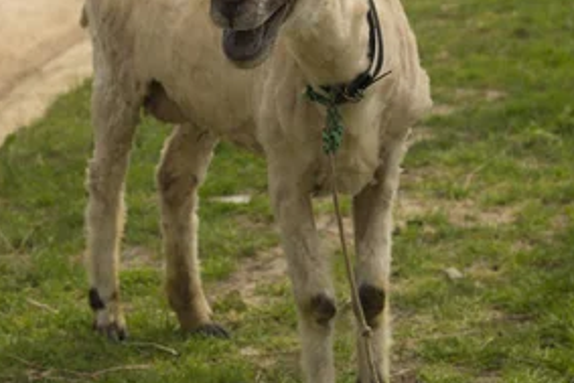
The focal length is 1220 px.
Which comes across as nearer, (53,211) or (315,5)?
(315,5)

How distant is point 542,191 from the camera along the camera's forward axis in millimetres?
6407

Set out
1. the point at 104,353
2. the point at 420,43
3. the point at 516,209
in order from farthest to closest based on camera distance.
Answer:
the point at 420,43, the point at 516,209, the point at 104,353

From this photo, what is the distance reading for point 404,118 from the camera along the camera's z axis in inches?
165

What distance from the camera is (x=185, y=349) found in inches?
200

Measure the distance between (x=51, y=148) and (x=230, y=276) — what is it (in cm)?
209

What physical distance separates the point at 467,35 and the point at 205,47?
495 cm

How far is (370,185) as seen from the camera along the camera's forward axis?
427 centimetres

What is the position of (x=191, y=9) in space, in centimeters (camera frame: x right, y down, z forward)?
(-36, -69, 459)

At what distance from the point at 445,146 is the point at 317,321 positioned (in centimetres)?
319

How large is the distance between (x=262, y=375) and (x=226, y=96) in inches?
45.7

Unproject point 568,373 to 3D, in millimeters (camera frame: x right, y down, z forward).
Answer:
(1064, 686, 4685)

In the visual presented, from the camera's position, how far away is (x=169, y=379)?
4766 mm

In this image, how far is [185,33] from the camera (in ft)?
15.0

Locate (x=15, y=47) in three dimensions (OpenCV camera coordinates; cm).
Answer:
(-221, -117, 980)

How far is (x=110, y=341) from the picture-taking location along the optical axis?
517cm

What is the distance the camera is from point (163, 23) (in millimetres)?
4700

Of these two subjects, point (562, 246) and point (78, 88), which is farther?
point (78, 88)

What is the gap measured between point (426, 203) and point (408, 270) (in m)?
0.83

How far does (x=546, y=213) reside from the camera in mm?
6159

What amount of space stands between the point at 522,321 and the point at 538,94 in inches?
109

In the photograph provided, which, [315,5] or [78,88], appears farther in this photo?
[78,88]

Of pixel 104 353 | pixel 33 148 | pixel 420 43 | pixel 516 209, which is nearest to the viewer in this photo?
pixel 104 353
